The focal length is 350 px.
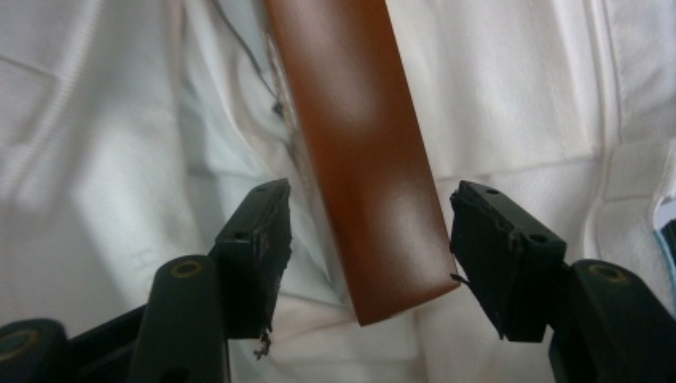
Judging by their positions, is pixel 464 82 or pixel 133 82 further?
pixel 464 82

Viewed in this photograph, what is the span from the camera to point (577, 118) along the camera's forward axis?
0.16 metres

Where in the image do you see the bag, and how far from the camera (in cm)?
[517, 96], 17.2 cm

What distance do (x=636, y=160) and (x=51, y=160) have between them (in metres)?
0.22

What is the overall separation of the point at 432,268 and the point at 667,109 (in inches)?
4.47

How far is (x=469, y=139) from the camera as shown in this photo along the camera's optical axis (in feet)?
0.63

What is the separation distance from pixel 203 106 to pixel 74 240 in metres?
0.09

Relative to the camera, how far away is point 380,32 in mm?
140

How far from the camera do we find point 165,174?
152 mm

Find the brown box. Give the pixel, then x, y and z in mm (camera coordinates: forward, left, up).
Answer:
(359, 120), at (140, -9, 28)

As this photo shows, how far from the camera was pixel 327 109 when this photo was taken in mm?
138

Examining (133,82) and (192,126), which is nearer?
(133,82)

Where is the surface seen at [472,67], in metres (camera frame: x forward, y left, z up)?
(0.181, -0.071, 0.065)

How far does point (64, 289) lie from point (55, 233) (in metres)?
0.02

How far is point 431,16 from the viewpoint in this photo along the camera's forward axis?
0.19 metres

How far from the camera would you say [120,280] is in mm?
140

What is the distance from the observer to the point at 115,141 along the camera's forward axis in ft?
0.46

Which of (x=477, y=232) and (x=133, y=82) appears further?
(x=133, y=82)

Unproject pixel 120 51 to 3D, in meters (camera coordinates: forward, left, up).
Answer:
(0.139, 0.088, 0.056)
